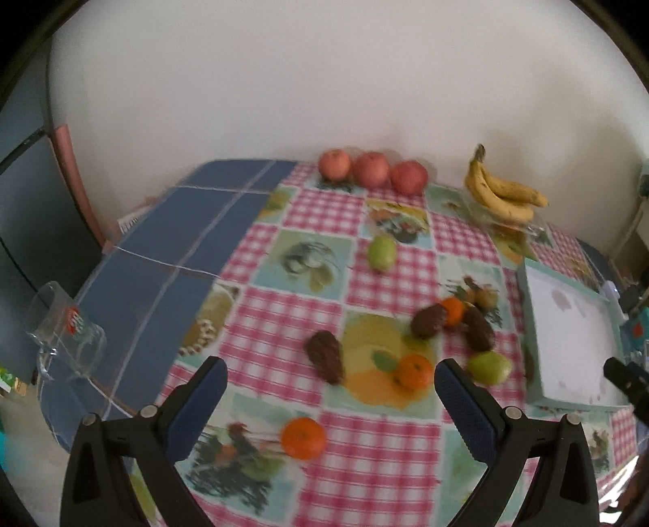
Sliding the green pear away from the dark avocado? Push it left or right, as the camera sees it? Right
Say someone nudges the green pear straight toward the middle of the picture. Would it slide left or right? Left
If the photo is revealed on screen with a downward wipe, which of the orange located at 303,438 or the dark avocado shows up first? The dark avocado
